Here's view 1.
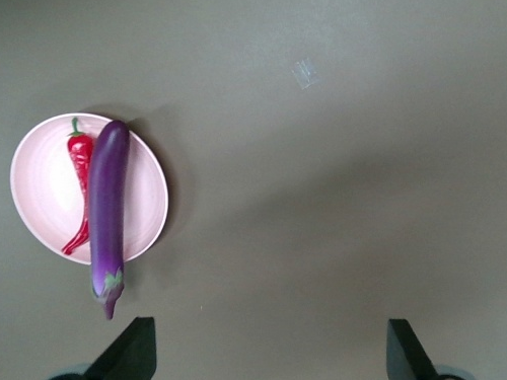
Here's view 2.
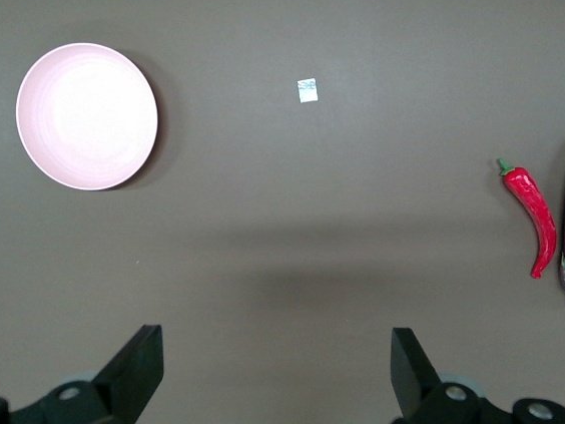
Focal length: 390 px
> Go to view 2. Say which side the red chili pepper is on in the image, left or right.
Right.
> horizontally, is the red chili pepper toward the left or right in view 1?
Left.
